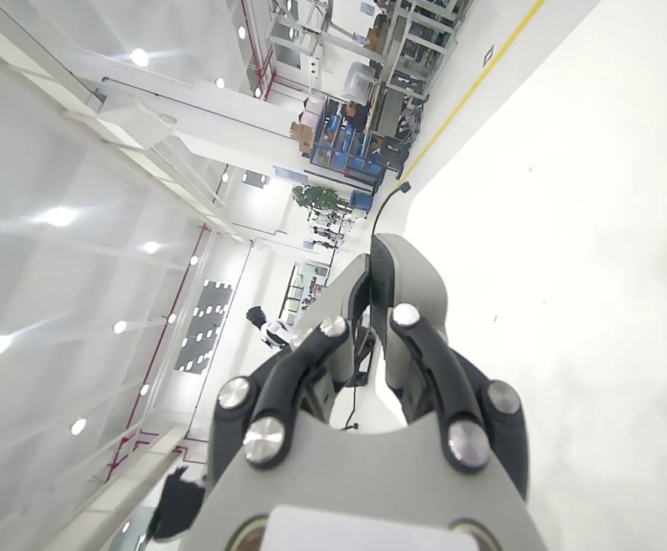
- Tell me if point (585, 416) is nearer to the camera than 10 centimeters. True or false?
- false
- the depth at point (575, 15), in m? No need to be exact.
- 1.07 meters
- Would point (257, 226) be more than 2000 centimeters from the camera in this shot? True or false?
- false
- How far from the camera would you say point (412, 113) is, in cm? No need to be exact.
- 352 centimeters
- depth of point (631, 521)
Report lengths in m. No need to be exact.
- 0.16 meters
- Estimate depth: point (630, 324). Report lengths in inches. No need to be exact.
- 7 inches
